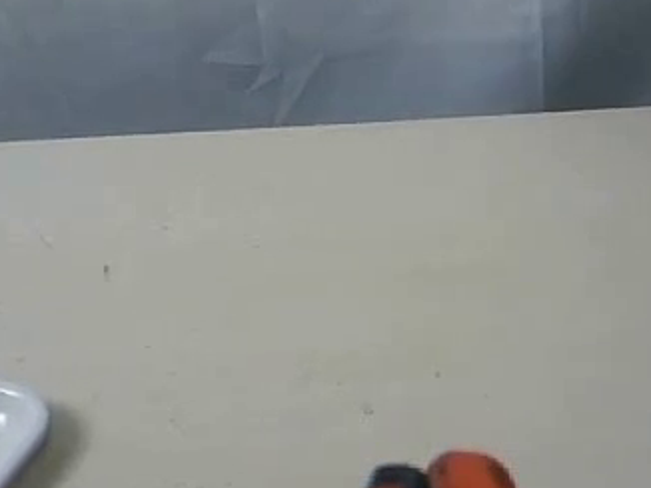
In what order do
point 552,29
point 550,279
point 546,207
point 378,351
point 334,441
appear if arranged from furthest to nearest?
point 552,29
point 546,207
point 550,279
point 378,351
point 334,441

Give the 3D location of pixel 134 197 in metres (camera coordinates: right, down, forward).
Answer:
(-0.113, -0.028, 0.603)

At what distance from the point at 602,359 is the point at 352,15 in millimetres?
418

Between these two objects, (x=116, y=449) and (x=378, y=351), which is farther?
(x=378, y=351)

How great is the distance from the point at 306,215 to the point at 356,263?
0.07 m

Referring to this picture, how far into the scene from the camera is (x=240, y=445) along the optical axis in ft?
1.32

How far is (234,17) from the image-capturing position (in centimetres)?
77.1

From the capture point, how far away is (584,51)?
79.2 centimetres

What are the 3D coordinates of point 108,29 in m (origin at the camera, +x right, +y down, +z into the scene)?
(-0.162, -0.161, 0.770)

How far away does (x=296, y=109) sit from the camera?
2.670 feet

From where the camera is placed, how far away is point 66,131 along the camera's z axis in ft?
2.66

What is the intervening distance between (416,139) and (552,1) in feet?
0.65

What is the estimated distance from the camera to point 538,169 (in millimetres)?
615

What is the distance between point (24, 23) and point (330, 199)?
31.5 centimetres

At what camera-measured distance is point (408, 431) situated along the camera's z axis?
1.326 ft

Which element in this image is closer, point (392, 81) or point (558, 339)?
point (558, 339)

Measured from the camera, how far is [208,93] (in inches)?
31.59

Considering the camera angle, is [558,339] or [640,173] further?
[640,173]

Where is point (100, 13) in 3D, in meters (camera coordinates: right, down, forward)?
(-0.166, -0.172, 0.764)

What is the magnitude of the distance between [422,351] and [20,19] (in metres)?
0.46

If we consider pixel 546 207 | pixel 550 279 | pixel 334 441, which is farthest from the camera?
pixel 546 207

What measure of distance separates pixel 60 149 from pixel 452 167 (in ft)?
0.84

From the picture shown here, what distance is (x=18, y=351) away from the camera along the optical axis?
0.47 metres
